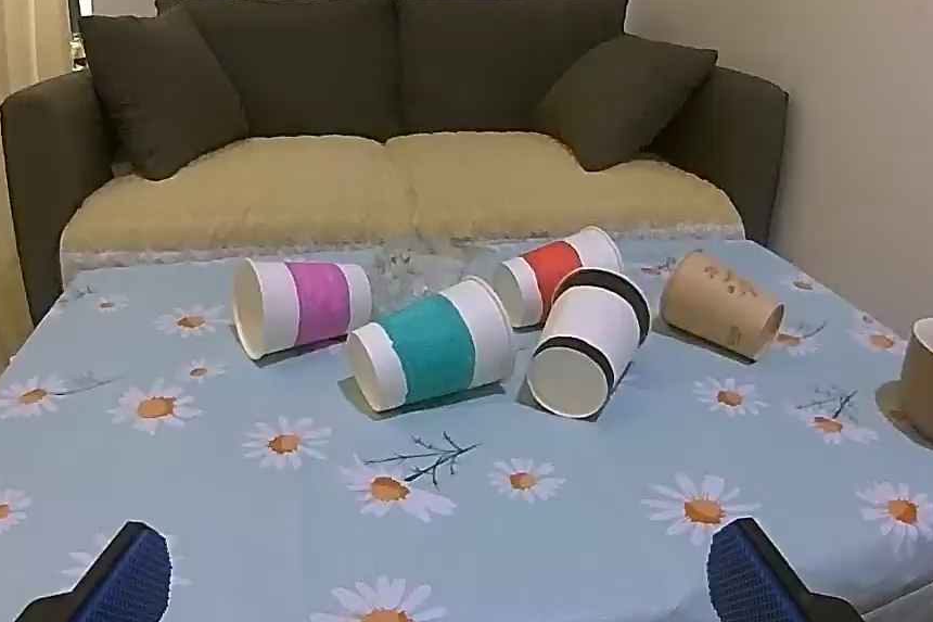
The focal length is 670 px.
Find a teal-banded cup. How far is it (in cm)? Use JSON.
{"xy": [450, 342], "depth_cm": 41.3}
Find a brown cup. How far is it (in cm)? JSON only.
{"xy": [710, 303], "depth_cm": 49.5}
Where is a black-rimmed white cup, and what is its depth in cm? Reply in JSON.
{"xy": [601, 317], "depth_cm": 42.5}
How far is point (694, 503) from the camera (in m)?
0.349
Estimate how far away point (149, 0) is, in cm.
137.1
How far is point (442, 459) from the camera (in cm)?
38.3
